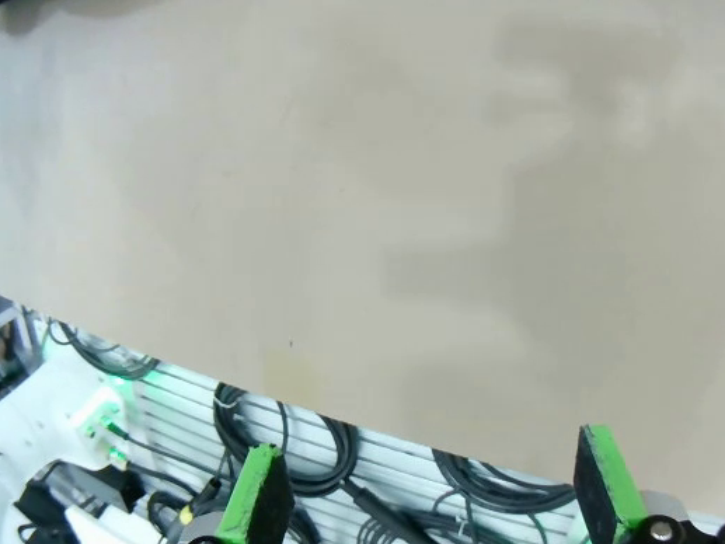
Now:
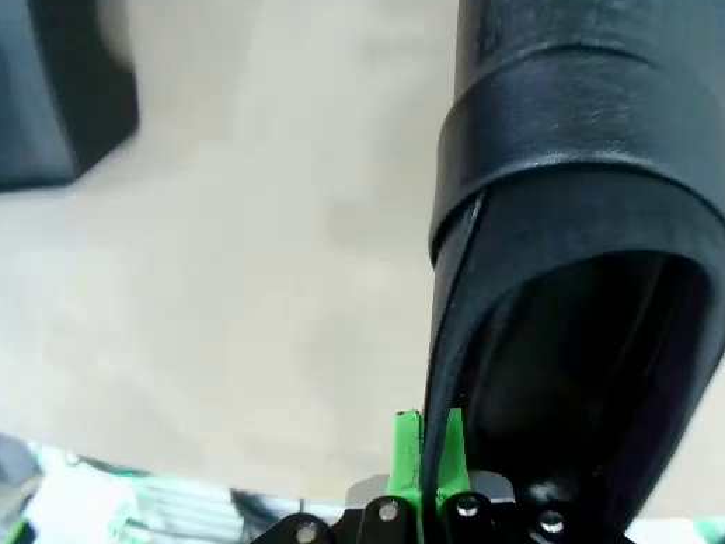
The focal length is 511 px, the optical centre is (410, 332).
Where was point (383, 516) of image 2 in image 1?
on the gripper
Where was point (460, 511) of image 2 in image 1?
on the gripper
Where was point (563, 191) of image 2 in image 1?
moved
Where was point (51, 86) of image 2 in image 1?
out of view
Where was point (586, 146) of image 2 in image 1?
out of view
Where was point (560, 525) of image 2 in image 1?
on the gripper
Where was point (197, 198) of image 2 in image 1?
[214, 19]
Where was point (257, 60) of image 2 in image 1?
out of view
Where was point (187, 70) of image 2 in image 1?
out of view
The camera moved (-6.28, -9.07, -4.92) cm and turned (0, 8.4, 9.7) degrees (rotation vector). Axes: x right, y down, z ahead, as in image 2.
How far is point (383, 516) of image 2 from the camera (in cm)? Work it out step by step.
Match in image 1: it moves with the camera, so can't triangulate
Depth by eye ≈ 10.3 cm
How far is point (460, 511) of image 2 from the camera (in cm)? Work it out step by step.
Match in image 1: it moves with the camera, so can't triangulate
Depth by eye ≈ 10.5 cm
